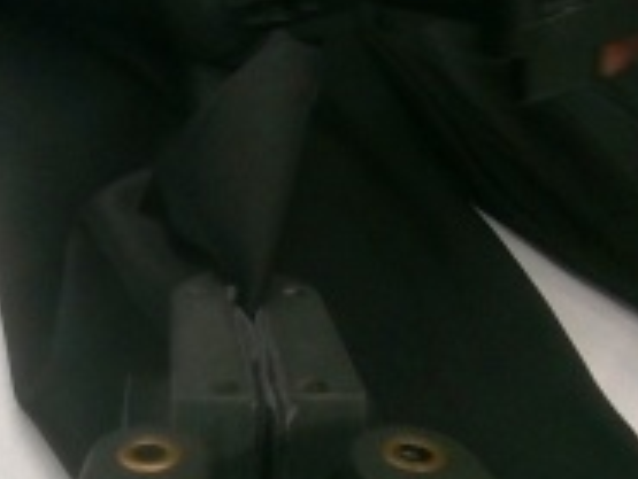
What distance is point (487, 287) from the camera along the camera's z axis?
0.205 m

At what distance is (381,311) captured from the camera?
184mm

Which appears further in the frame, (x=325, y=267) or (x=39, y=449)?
(x=325, y=267)

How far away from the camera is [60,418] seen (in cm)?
11.9

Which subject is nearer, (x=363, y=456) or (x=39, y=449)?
(x=363, y=456)

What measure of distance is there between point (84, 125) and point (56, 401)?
73 millimetres

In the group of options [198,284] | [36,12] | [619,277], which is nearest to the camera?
[198,284]

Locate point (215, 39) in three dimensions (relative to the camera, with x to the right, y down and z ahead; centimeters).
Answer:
(-2.1, -3.9, 14.8)

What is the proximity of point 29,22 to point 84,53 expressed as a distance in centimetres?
1.5

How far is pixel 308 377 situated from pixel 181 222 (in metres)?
0.047

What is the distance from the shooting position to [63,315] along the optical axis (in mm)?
133

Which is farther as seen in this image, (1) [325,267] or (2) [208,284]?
(1) [325,267]

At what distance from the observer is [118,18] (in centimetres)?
17.4

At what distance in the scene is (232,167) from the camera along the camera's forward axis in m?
0.117

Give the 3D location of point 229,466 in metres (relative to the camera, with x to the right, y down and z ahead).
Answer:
(-0.010, 0.024, 0.078)

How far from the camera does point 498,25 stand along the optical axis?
0.150 metres

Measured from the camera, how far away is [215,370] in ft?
0.273

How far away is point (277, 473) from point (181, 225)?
0.052 meters

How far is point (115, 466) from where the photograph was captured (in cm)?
6.6

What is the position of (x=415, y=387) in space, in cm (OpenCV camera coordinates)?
(2.1, 3.4, 17.8)

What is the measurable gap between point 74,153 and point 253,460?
0.105m

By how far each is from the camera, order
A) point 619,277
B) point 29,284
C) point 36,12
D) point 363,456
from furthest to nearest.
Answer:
point 619,277 > point 36,12 > point 29,284 > point 363,456

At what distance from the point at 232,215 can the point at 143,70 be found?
8.7cm
